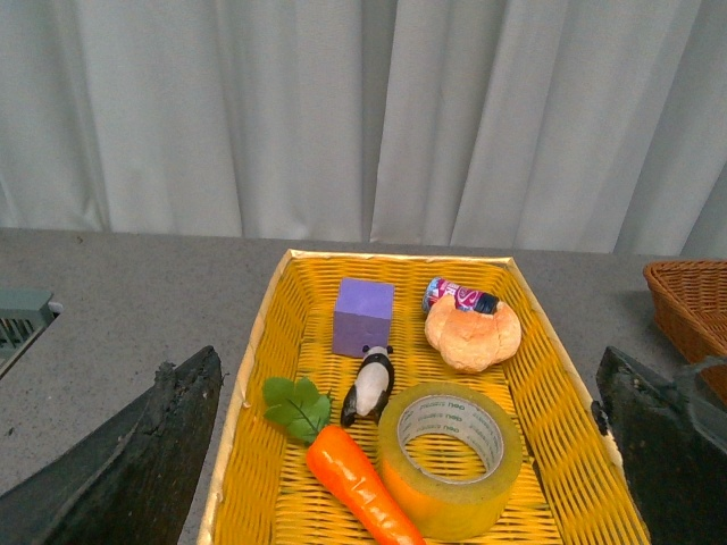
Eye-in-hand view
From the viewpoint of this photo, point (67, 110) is 61.6 centimetres away.
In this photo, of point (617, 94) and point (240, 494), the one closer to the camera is point (240, 494).
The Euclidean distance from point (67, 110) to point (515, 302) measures 64.1 centimetres.
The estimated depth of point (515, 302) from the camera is 50.9 centimetres.
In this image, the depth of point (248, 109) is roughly 61.3 centimetres.
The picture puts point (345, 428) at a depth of 41.5 centimetres.
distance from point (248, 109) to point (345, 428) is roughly 44.0 centimetres
